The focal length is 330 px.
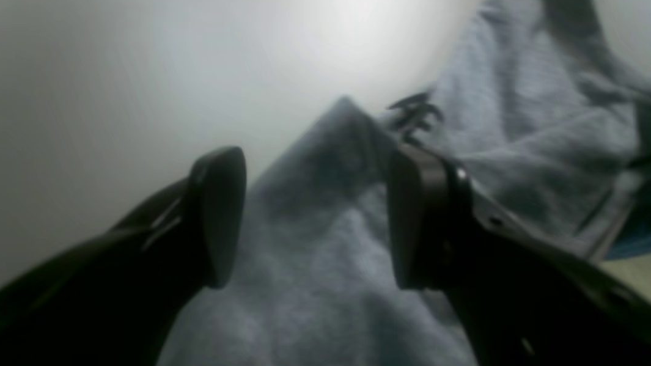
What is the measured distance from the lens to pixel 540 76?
0.24 meters

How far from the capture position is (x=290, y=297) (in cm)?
18.6

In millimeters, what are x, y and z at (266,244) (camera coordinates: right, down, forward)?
(-34, 36, 192)

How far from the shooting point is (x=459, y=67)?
0.24 m

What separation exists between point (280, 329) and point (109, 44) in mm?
206

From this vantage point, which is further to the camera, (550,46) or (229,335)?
(550,46)

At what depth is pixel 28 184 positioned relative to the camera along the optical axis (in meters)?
0.18

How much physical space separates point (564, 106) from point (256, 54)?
223 millimetres

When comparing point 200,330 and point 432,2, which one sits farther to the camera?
point 432,2

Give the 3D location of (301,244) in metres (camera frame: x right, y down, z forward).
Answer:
(-0.014, 0.036, 0.194)

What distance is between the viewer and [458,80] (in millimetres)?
238

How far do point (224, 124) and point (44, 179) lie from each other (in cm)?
10.5

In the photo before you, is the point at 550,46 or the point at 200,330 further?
the point at 550,46

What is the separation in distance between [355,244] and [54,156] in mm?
182

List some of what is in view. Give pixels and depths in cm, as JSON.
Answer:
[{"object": "T-shirt", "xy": [539, 103], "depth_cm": 23.9}]

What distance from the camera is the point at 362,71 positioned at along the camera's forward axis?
231mm

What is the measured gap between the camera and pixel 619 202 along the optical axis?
23.3 cm

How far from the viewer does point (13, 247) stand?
0.583 ft
